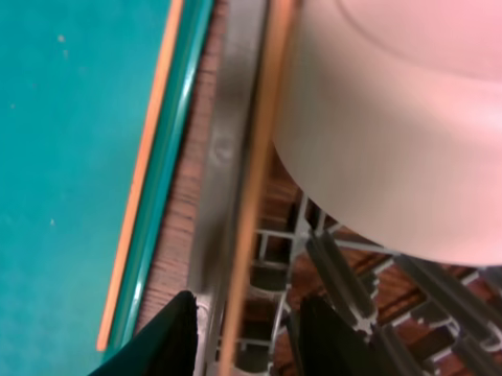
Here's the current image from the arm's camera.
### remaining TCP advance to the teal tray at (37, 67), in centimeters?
11.9 centimeters

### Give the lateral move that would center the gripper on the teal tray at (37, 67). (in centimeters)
11.4 centimeters left

